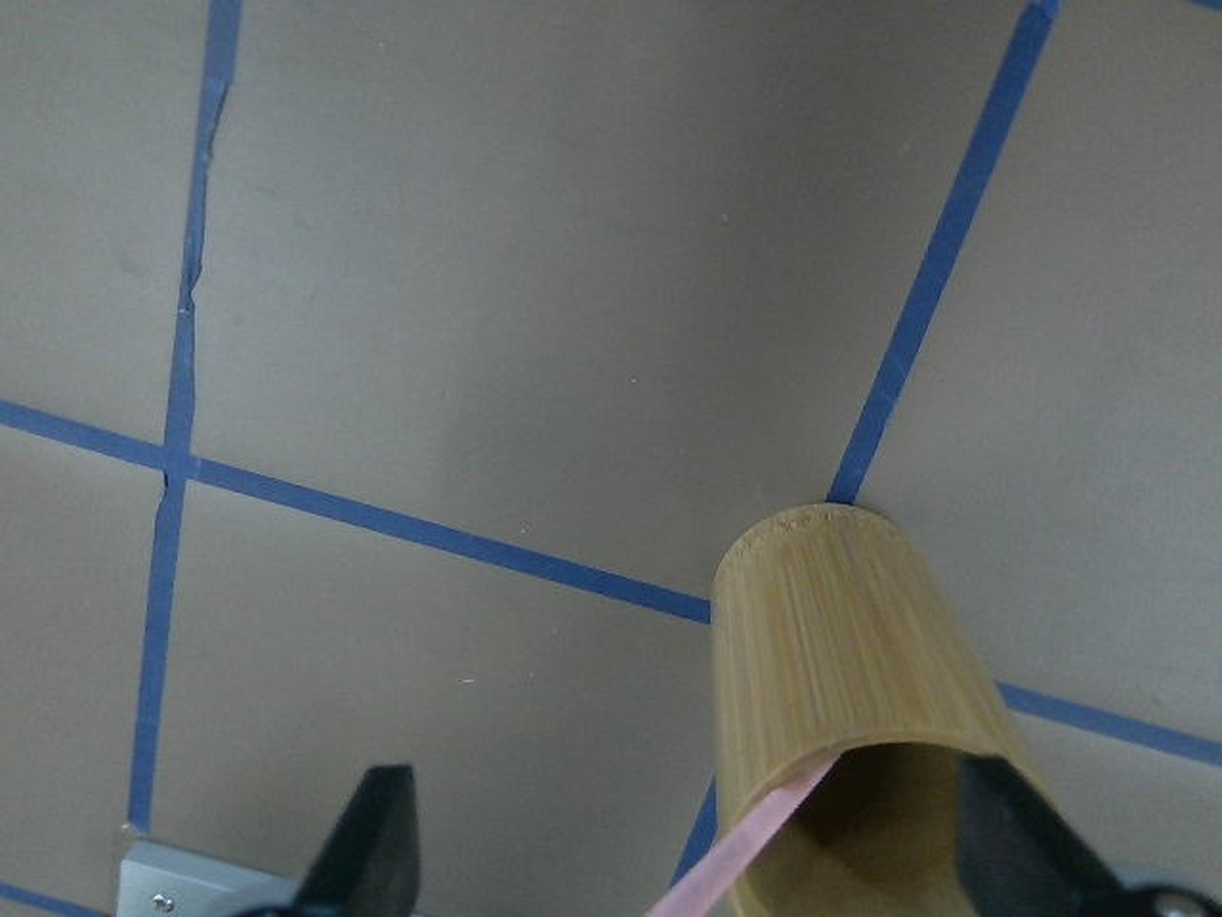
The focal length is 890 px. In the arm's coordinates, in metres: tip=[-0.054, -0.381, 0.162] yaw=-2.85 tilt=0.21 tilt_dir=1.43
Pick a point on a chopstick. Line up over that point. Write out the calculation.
Chopstick: at (736, 862)
Going straight down, the gripper lands at: (687, 485)
Offset right in the picture ≈ 0.010 m
Offset up in the picture ≈ -0.025 m
Picture right, in the arm's axes = (cos(yaw), sin(yaw)) = (cos(-2.85), sin(-2.85)) = (-0.958, -0.287)
Picture up, in the arm's axes = (-sin(yaw), cos(yaw)) = (0.287, -0.958)
Move = offset right × picture right + offset up × picture up = 0.010 × (-0.958, -0.287) + (-0.025) × (0.287, -0.958) = (-0.017, 0.021) m
New position = tip + move = (-0.054, -0.381) + (-0.017, 0.021) = (-0.071, -0.360) m
Distance to move = √((-0.017)² + 0.021²) = 0.027 m
Lined up before moving (within 0.02 m)? 0.027 ≥ 0.02, so no
